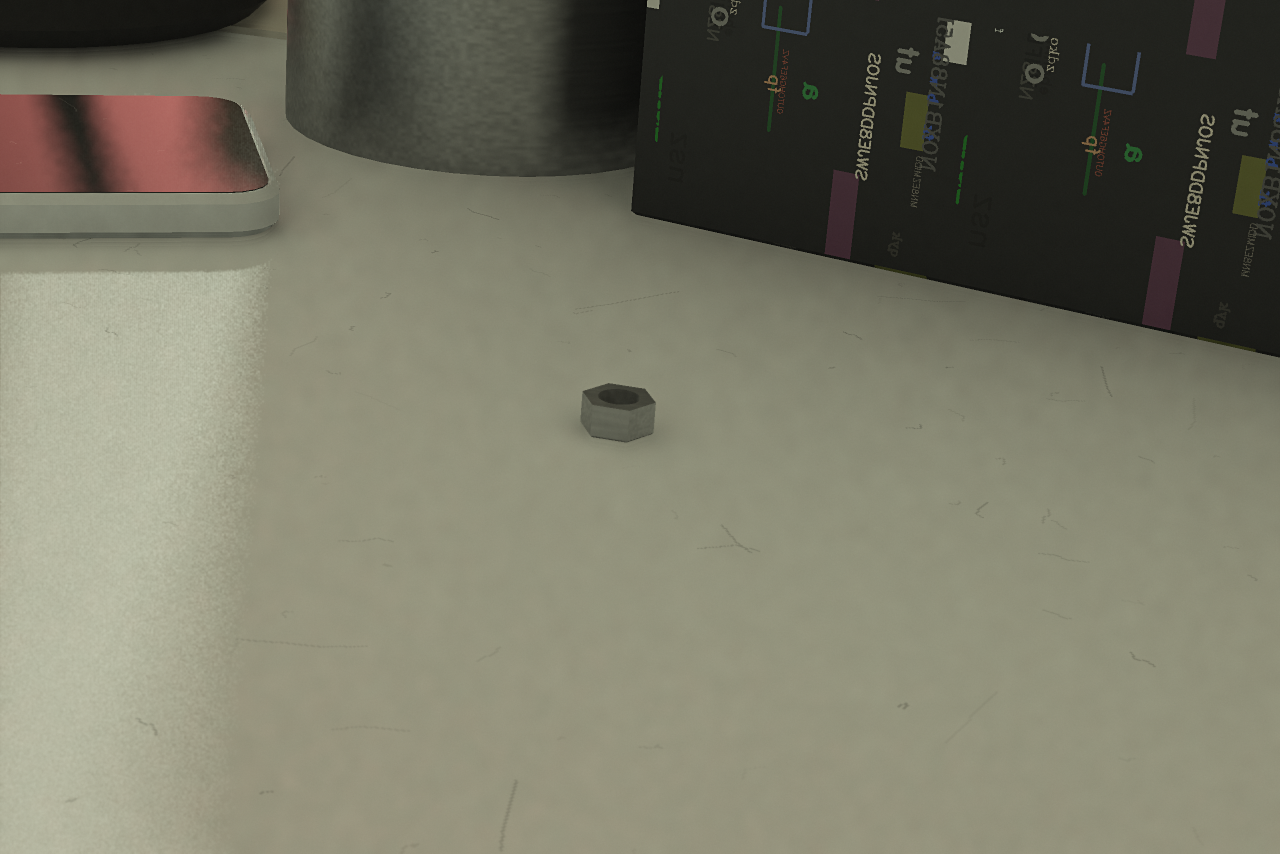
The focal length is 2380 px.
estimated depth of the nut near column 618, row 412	34.3 cm
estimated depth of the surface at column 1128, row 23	39.6 cm
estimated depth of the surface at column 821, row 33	42.1 cm
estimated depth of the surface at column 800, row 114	42.8 cm
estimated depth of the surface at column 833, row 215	43.1 cm
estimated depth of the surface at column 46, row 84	50.7 cm
